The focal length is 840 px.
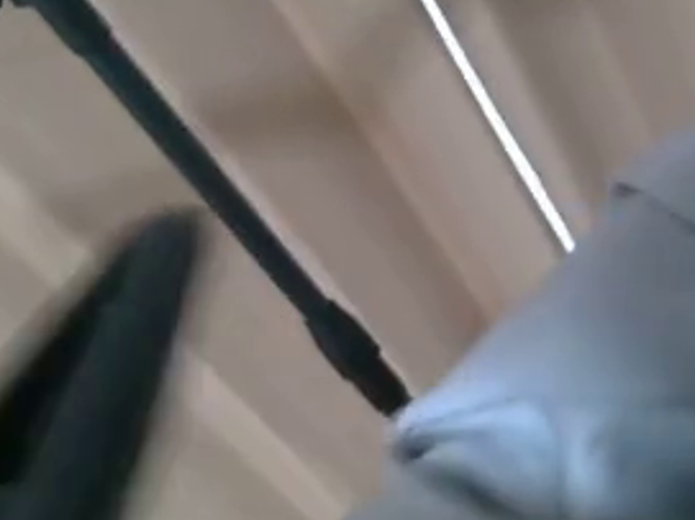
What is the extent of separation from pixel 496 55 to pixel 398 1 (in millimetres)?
83

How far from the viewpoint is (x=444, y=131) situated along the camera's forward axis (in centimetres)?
64.3

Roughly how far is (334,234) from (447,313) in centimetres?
14.4

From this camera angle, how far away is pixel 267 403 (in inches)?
32.25

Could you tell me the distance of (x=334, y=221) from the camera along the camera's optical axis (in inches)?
27.56

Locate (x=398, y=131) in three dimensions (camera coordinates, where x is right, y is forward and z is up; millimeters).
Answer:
(42, 647, 100)

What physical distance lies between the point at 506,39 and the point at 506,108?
55 mm

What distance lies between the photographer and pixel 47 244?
698 mm

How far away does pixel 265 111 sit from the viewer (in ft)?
2.094

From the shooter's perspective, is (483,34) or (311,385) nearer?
(483,34)

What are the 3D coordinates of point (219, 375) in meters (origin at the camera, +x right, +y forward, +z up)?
(-0.118, 0.794, -0.109)

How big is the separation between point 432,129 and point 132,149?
0.230 m

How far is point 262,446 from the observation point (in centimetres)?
85.7

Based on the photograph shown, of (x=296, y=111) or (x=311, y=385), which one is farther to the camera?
(x=311, y=385)

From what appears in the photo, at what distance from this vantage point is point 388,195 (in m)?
0.690

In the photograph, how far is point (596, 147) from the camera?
663 millimetres

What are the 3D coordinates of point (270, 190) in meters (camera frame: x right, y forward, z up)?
(-0.058, 0.665, 0.055)

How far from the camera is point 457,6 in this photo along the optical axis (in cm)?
58.4

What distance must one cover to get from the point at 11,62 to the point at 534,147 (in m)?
0.390

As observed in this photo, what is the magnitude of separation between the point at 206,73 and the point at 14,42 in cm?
13.0
